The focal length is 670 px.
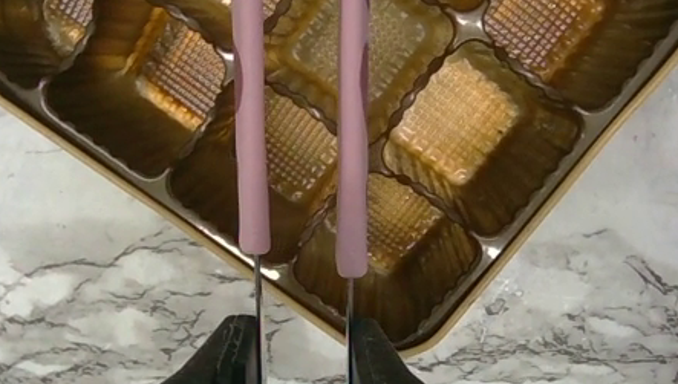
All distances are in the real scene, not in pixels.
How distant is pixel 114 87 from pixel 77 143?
44 mm

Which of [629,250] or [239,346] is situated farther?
[629,250]

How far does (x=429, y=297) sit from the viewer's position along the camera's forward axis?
20.4cm

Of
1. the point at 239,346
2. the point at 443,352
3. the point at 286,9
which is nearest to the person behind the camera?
the point at 239,346

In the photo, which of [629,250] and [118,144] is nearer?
[118,144]

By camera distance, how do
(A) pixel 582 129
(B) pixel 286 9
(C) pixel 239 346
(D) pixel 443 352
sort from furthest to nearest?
(D) pixel 443 352 → (B) pixel 286 9 → (A) pixel 582 129 → (C) pixel 239 346

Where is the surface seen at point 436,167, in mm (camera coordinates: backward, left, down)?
(-230, -33, -8)

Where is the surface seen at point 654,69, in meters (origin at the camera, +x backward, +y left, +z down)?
(-0.176, -0.082, -0.031)

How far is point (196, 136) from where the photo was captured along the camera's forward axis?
8.53 inches

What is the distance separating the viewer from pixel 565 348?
0.818ft

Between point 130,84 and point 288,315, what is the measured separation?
10.2cm

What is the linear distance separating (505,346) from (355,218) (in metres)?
0.144

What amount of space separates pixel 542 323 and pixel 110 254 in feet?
0.546

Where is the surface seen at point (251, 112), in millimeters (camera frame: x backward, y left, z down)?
(-133, 17, -16)

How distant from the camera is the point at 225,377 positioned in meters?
0.102

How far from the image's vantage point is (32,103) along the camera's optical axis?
7.44 inches

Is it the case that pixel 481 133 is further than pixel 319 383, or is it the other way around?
pixel 319 383

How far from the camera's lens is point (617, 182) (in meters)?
0.236

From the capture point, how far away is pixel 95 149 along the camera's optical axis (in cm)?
18.9

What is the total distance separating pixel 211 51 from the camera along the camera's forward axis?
22.7 centimetres

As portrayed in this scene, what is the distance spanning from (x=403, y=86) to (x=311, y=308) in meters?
0.081

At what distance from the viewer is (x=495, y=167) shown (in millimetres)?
222

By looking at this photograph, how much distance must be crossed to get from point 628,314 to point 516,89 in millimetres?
98
